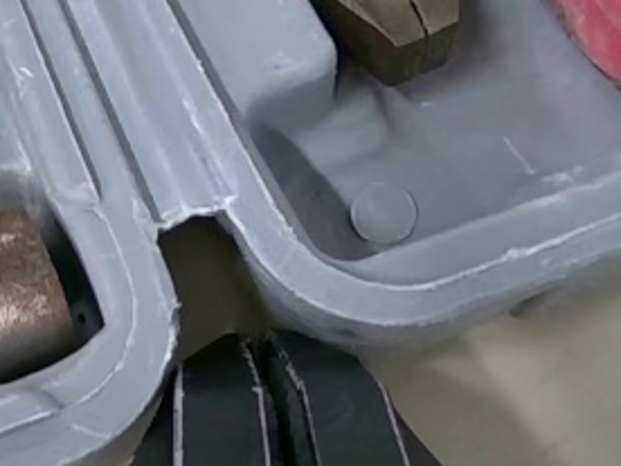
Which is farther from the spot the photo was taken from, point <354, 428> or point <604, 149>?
point <604, 149>
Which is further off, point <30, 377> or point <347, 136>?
point <347, 136>
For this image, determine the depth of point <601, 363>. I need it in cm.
10.6 cm
